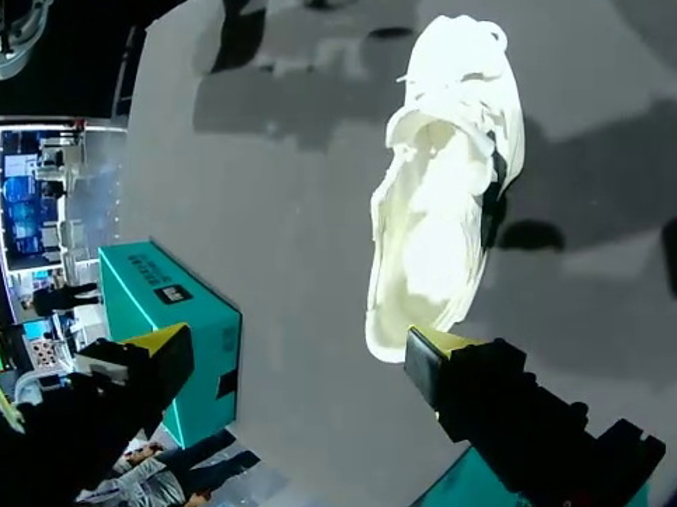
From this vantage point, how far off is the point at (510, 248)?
24.3 centimetres
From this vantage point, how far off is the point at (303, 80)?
32.5 centimetres
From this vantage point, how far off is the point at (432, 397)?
9.2 centimetres
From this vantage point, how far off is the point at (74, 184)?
403.4 centimetres
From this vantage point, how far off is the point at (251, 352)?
46.7 centimetres
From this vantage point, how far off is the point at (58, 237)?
401.2 centimetres
